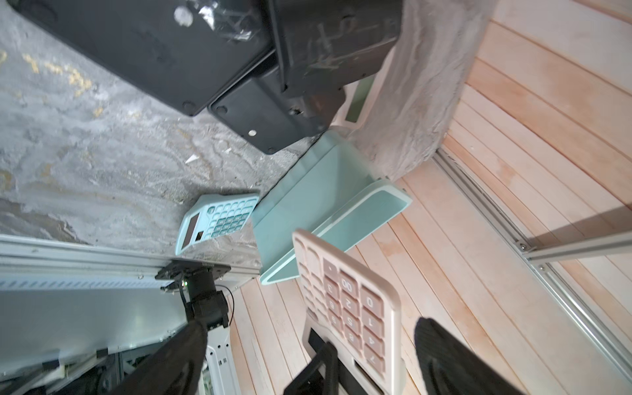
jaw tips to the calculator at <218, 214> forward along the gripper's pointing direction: 0.28 m
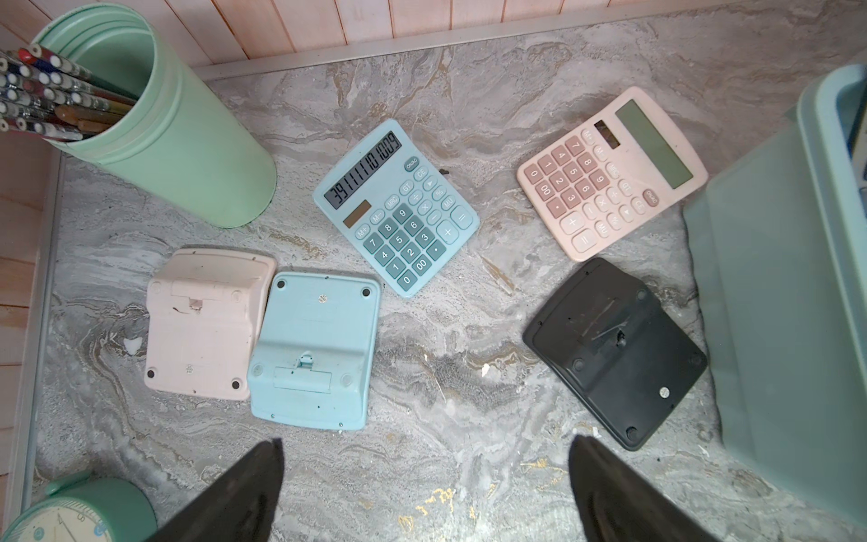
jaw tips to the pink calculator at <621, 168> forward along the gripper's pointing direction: 0.26 m
